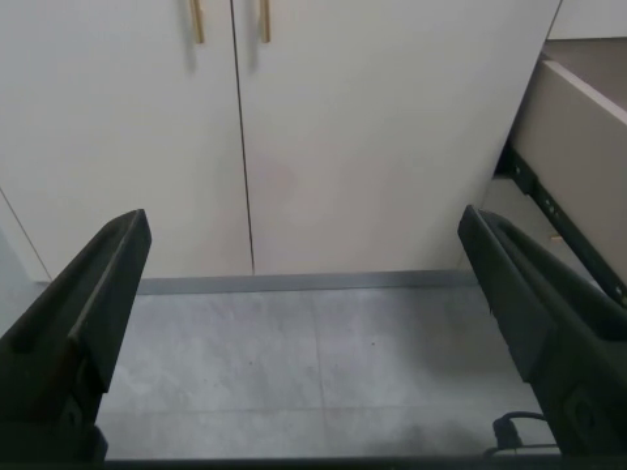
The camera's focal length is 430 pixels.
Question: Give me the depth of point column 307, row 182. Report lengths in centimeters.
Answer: 71.3 centimeters

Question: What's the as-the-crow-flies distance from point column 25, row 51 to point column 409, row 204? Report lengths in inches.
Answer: 24.6 inches

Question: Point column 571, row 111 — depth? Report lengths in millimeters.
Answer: 578 millimeters

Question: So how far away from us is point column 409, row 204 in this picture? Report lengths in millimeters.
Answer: 769 millimeters

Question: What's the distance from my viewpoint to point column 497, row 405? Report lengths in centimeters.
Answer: 80.1 centimeters

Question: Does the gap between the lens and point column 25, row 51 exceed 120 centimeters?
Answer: No

